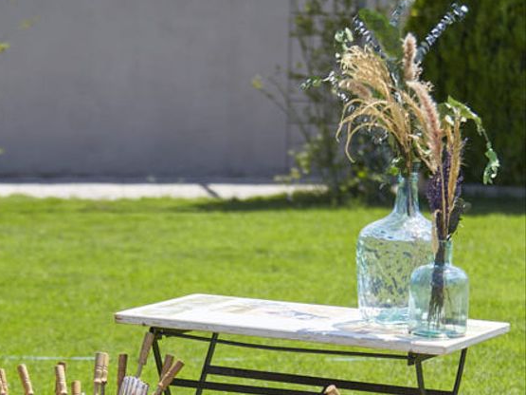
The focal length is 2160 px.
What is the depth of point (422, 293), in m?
5.74
